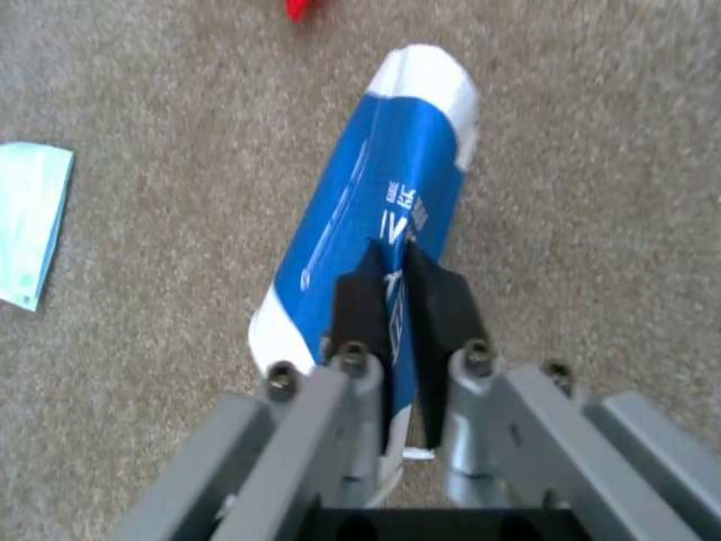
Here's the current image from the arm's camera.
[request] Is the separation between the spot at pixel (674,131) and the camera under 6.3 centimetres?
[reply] nope
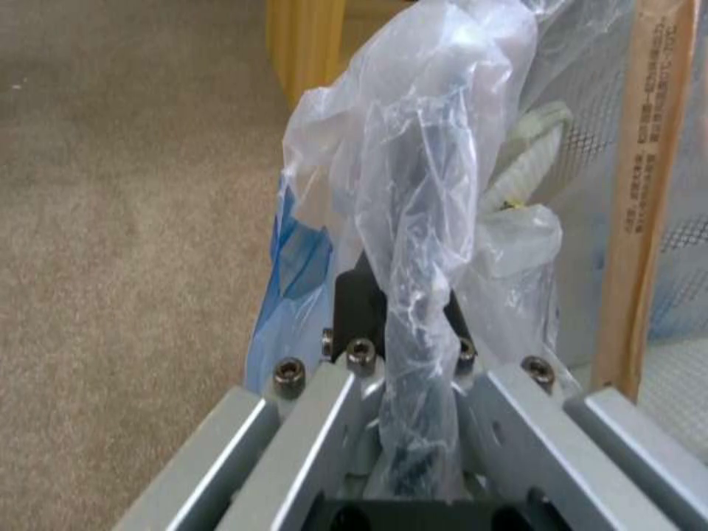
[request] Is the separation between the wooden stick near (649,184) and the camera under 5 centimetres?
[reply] nope
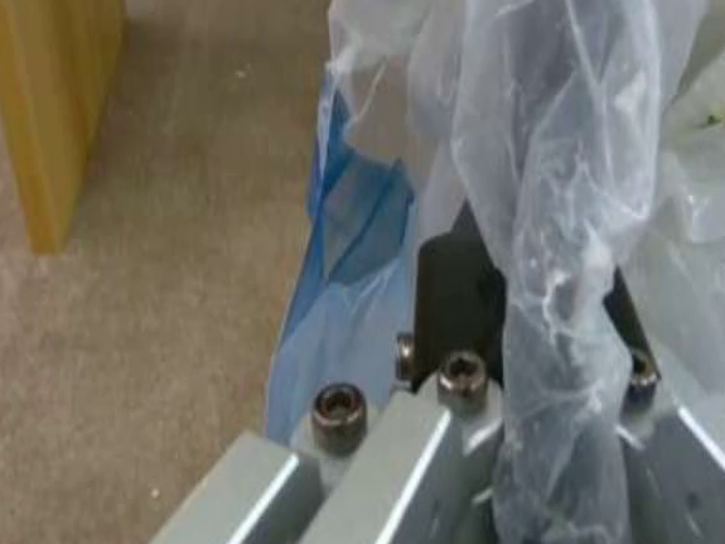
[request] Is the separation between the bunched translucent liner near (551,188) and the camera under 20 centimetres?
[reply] yep
